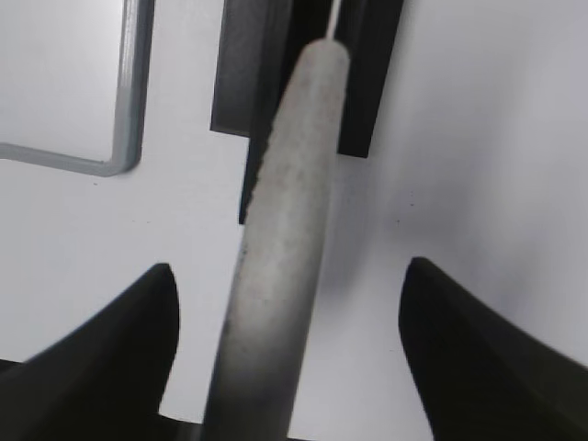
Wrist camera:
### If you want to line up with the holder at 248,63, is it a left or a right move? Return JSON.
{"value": "left"}

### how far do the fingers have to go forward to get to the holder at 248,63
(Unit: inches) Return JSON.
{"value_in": 4.6}

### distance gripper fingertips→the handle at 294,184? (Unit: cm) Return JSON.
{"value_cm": 4.4}

